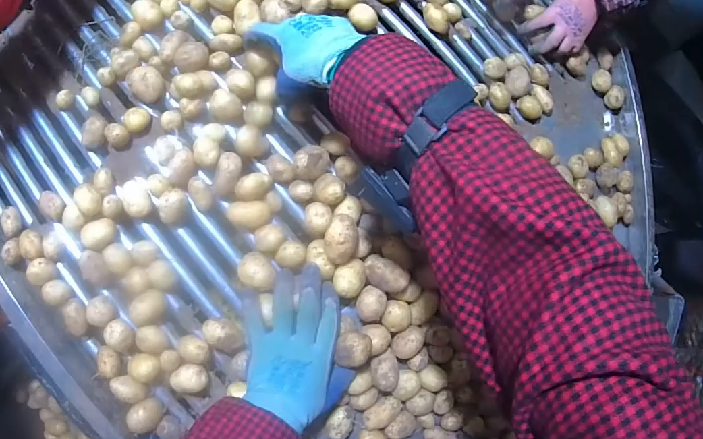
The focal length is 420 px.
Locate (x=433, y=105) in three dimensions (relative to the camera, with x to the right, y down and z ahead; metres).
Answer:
(0.063, -0.084, 0.297)

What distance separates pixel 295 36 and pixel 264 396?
0.352 m

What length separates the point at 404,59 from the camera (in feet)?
1.009

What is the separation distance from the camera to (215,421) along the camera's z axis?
33.6cm

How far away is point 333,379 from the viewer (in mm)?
429

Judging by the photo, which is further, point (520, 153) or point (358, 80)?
point (358, 80)

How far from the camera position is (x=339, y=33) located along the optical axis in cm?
36.5

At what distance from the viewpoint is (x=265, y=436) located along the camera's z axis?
0.334 metres

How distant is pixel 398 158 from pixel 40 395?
30.80 inches

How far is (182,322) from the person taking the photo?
445mm

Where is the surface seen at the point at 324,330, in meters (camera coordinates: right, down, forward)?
(-0.027, 0.118, 0.431)

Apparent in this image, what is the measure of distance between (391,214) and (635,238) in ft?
1.630

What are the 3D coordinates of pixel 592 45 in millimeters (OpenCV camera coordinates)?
(435, -298, 590)

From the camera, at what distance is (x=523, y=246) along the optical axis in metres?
0.246

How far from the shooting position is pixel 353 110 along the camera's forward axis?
0.325 m

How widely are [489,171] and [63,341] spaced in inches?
19.49

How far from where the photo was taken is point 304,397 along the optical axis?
15.37 inches

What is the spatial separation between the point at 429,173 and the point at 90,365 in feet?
1.466

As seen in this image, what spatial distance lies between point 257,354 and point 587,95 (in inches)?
24.81
